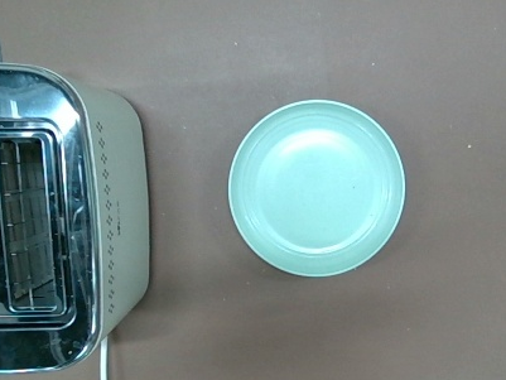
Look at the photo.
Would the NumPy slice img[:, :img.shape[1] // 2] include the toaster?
yes
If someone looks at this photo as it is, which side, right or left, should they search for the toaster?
left
